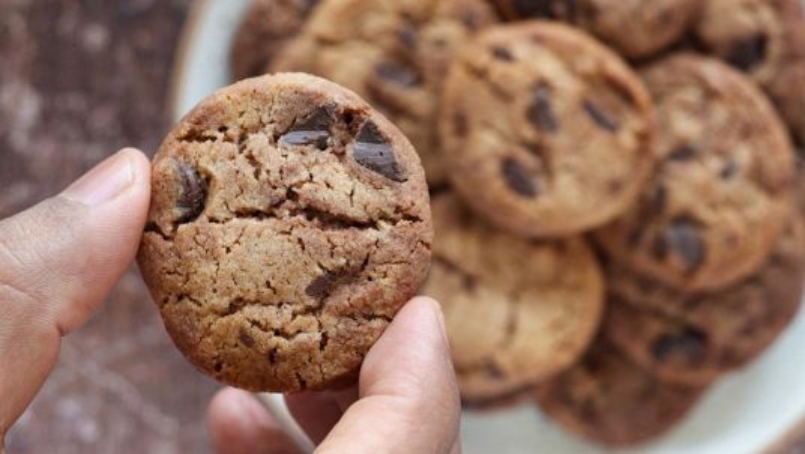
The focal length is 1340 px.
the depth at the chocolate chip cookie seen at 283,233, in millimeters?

Depth: 238 millimeters.

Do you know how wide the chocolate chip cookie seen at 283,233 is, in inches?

Maybe 2.2 inches.

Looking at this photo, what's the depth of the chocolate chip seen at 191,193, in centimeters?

24.2 centimeters or so.

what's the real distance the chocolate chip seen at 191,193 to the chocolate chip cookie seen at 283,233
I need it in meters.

Estimated: 0.019 meters.

